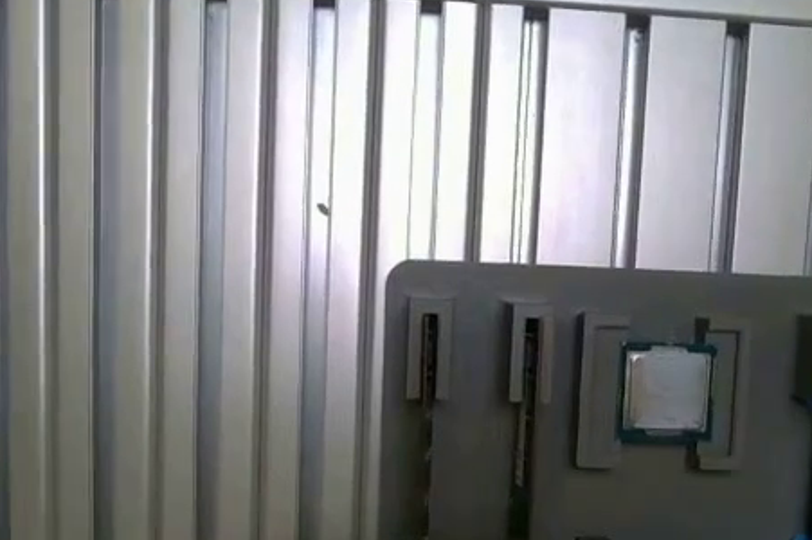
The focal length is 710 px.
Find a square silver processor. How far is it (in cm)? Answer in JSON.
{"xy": [668, 377], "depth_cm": 26.3}
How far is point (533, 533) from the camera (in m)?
0.28
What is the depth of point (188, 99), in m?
0.26
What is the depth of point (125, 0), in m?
0.26
